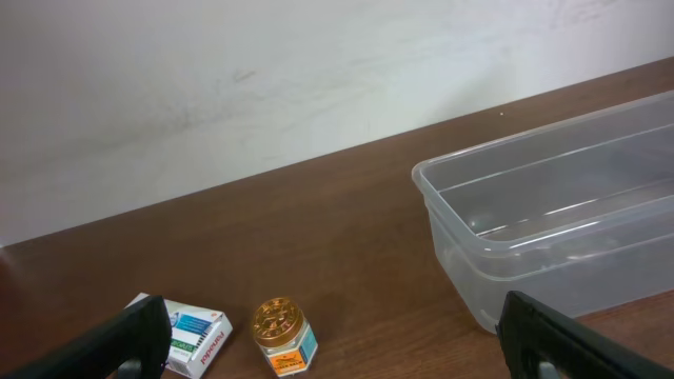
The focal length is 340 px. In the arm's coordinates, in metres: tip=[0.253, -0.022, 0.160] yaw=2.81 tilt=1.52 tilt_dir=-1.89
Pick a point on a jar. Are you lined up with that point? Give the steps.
Jar: at (284, 337)
Where the gripper would land if lowered straight down: below the image
Offset right in the image ≈ -0.069 m
Offset up in the image ≈ 0.099 m
Image right, in the arm's axes = (cos(yaw), sin(yaw)) = (cos(2.81), sin(2.81)) = (-0.946, 0.326)
Image up, in the arm's axes = (-sin(yaw), cos(yaw)) = (-0.326, -0.946)
Move = offset right * image right + offset up * image up = -0.069 * (-0.946, 0.326) + 0.099 * (-0.326, -0.946) = (0.033, -0.116) m
Target = tip + move = (0.253, -0.022) + (0.033, -0.116) = (0.286, -0.138) m
Length of the move = sqrt(0.033^2 + (-0.116)^2) = 0.121 m
Lined up (within 0.02 m)? 0.121 >= 0.02, so no
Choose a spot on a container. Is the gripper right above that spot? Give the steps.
Container: at (549, 199)
Where the gripper would land if lowered straight down: below the image
Offset right in the image ≈ 0.187 m
Offset up in the image ≈ 0.233 m
Image right, in the arm's axes = (cos(yaw), sin(yaw)) = (cos(2.81), sin(2.81)) = (-0.946, 0.326)
Image up, in the arm's axes = (-sin(yaw), cos(yaw)) = (-0.326, -0.946)
Move = offset right * image right + offset up * image up = 0.187 * (-0.946, 0.326) + 0.233 * (-0.326, -0.946) = (-0.253, -0.159) m
Target = tip + move = (0.253, -0.022) + (-0.253, -0.159) = (0.000, -0.181) m
Length of the move = sqrt((-0.253)^2 + (-0.159)^2) = 0.299 m
Lined up (within 0.02 m)? 0.299 >= 0.02, so no
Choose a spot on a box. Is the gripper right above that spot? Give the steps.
Box: at (200, 324)
Where the gripper would land if lowered straight down: below the image
Offset right in the image ≈ -0.158 m
Offset up in the image ≈ 0.138 m
Image right, in the arm's axes = (cos(yaw), sin(yaw)) = (cos(2.81), sin(2.81)) = (-0.946, 0.326)
Image up, in the arm's axes = (-sin(yaw), cos(yaw)) = (-0.326, -0.946)
Move = offset right * image right + offset up * image up = -0.158 * (-0.946, 0.326) + 0.138 * (-0.326, -0.946) = (0.104, -0.182) m
Target = tip + move = (0.253, -0.022) + (0.104, -0.182) = (0.357, -0.204) m
Length of the move = sqrt(0.104^2 + (-0.182)^2) = 0.210 m
Lined up (within 0.02 m)? 0.210 >= 0.02, so no
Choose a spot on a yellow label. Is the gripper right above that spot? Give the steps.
Yellow label: at (286, 362)
Where the gripper would land if lowered straight down: below the image
Offset right in the image ≈ -0.075 m
Offset up in the image ≈ 0.097 m
Image right, in the arm's axes = (cos(yaw), sin(yaw)) = (cos(2.81), sin(2.81)) = (-0.946, 0.326)
Image up, in the arm's axes = (-sin(yaw), cos(yaw)) = (-0.326, -0.946)
Move = offset right * image right + offset up * image up = -0.075 * (-0.946, 0.326) + 0.097 * (-0.326, -0.946) = (0.039, -0.116) m
Target = tip + move = (0.253, -0.022) + (0.039, -0.116) = (0.292, -0.138) m
Length of the move = sqrt(0.039^2 + (-0.116)^2) = 0.122 m
Lined up (within 0.02 m)? 0.122 >= 0.02, so no
